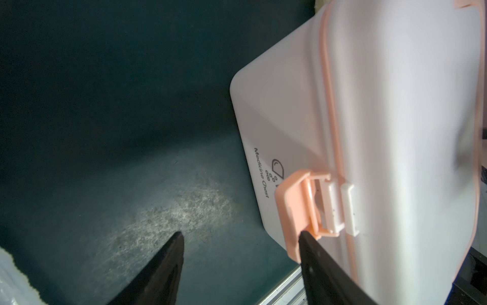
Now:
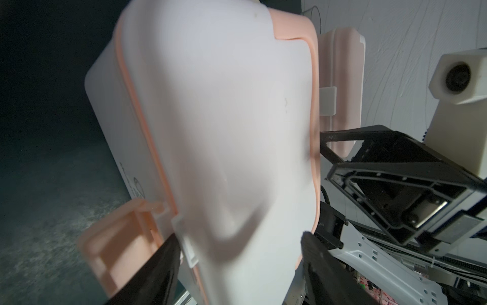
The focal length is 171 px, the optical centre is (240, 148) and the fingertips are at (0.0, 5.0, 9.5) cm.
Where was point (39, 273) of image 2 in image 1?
[149, 250]
